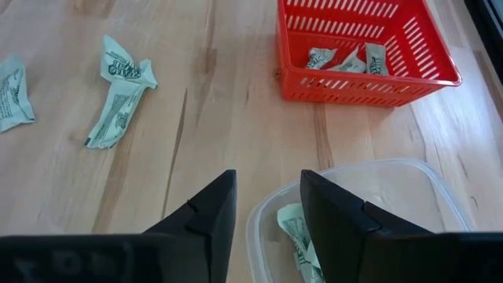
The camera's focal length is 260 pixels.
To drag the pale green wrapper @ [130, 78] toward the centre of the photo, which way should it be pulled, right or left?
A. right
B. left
A
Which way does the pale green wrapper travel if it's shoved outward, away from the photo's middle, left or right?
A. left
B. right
A
